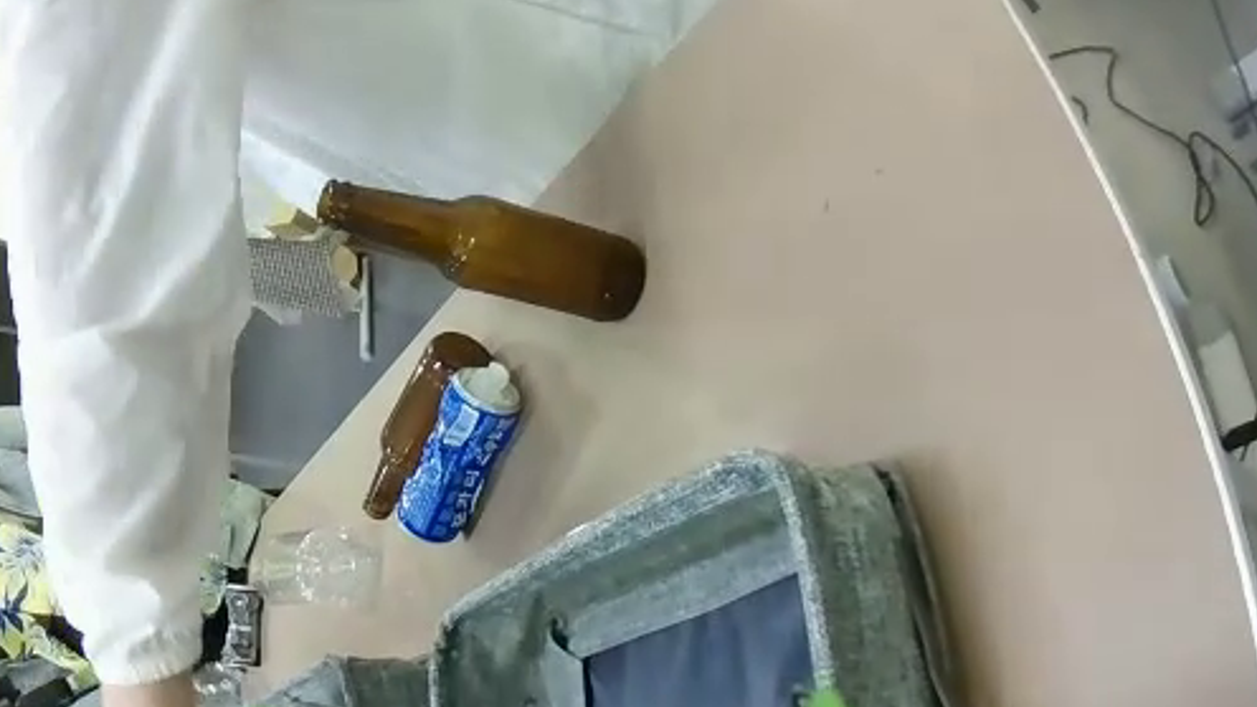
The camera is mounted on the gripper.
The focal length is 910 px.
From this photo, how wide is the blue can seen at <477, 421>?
Best guess: 1.9 inches.
